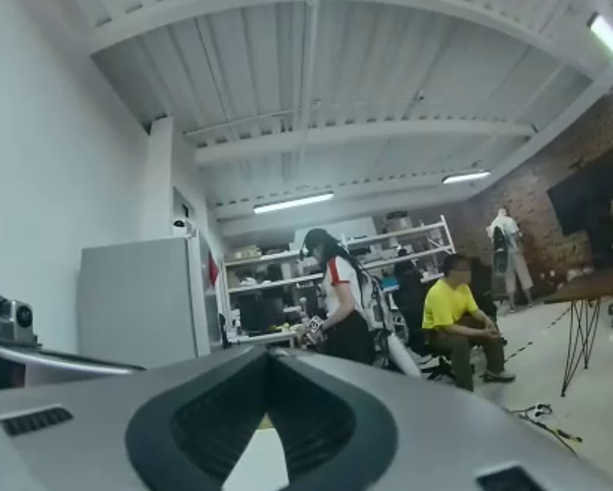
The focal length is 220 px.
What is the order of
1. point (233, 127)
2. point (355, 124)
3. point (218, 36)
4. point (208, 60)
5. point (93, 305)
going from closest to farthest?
point (93, 305)
point (218, 36)
point (208, 60)
point (233, 127)
point (355, 124)

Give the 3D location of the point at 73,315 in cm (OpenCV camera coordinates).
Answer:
(-101.4, 33.7, 65.8)

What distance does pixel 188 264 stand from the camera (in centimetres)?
80.7

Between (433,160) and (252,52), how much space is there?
3531 mm

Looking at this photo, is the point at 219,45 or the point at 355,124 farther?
the point at 355,124

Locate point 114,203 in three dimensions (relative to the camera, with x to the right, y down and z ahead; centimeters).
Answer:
(-118.3, -25.3, 106.6)

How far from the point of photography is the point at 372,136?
97.60 inches

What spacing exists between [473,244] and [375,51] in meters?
4.535

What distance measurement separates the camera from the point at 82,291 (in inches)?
25.35

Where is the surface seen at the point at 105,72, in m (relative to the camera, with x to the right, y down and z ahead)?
(-1.471, -1.325, 0.993)

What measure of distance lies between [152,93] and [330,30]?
60.12 inches

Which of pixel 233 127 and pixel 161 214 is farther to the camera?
pixel 233 127

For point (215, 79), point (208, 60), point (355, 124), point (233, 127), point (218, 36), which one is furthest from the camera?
point (355, 124)

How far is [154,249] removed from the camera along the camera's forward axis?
2.572 feet

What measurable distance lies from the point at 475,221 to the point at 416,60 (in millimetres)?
4193

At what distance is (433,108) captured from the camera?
2.374 m

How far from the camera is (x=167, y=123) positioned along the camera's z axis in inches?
63.74

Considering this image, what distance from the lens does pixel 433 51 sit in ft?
5.176

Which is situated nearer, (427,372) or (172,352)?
(172,352)

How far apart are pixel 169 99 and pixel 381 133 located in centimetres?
228.9

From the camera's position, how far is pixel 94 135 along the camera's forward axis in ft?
2.880

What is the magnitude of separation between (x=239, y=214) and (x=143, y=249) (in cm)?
311.6

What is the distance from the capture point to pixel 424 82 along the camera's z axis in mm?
1956
